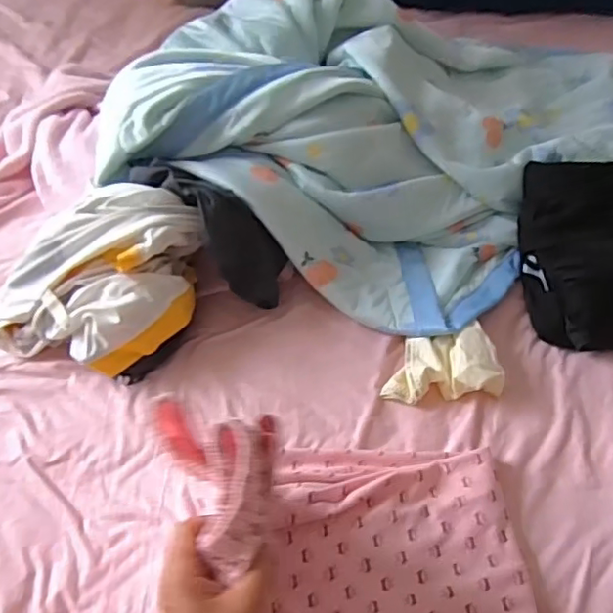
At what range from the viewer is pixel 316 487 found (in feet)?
1.962

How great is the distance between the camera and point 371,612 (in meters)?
0.514

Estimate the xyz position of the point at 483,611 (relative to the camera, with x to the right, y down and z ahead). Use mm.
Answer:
(162, 280, 511)

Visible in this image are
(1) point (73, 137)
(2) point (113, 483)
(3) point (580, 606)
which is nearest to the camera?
(3) point (580, 606)

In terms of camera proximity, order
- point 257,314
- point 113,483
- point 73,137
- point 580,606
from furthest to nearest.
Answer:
point 73,137 > point 257,314 > point 113,483 > point 580,606

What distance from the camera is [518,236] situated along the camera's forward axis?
81.6 cm

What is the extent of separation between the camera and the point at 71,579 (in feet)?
1.895

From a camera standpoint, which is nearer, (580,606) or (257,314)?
(580,606)

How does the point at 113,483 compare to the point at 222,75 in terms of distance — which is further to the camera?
the point at 222,75

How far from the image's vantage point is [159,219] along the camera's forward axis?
695 mm

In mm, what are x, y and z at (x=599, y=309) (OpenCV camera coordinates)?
(353, 3, 688)

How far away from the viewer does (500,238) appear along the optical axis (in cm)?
82.7

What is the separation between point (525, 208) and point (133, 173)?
0.503 m

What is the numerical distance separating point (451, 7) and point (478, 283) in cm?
85.8

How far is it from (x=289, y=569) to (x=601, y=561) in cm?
30.6

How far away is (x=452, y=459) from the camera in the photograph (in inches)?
23.92

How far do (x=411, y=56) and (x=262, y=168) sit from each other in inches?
12.45

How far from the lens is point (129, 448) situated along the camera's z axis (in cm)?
66.6

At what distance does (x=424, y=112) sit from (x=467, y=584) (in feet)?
2.040

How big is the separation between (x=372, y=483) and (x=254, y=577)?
22.5 cm

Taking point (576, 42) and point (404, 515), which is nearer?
point (404, 515)

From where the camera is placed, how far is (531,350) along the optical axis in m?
0.722

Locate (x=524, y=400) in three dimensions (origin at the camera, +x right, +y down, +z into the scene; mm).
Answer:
(257, 111, 674)
